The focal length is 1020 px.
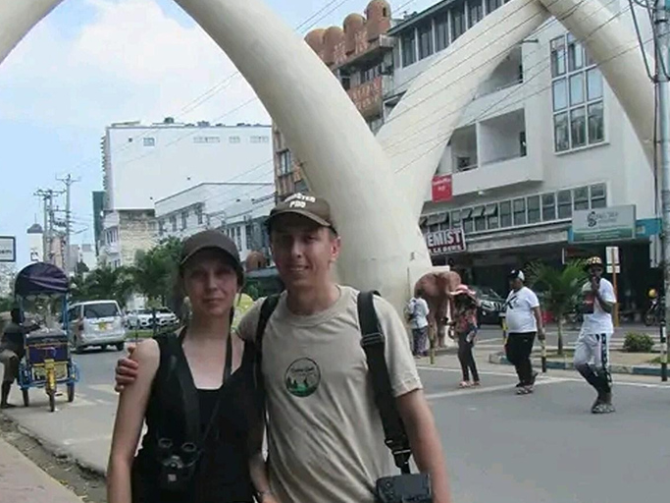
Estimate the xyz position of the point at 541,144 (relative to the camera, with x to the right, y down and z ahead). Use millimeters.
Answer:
(8171, -4202, 40162)

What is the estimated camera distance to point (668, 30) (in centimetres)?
2228

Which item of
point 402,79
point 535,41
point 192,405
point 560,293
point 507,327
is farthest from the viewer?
point 402,79

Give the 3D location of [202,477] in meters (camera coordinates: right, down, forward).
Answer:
(-0.39, 0.66, 2.98)

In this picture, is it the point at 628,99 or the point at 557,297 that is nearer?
the point at 557,297

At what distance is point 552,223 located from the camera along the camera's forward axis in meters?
39.1

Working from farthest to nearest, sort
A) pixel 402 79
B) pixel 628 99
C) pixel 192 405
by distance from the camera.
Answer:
pixel 402 79
pixel 628 99
pixel 192 405

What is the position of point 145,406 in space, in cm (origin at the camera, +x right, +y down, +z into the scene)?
(-56, 46, 303)

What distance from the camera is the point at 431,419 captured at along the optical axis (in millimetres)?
3020

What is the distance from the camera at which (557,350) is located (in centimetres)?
2167

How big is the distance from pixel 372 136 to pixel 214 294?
25.0 metres

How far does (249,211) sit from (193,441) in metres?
68.9

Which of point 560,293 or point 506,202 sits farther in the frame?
point 506,202

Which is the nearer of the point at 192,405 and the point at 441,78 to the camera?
the point at 192,405

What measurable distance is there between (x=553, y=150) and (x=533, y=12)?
10.1 metres

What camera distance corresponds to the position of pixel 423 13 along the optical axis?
46864 mm

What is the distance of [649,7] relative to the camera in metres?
19.8

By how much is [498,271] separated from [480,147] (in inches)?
227

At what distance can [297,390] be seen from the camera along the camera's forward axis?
299 centimetres

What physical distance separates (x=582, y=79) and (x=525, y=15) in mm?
8382

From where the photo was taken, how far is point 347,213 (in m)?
27.2

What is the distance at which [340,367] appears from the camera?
9.67ft

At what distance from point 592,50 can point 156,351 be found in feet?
94.1
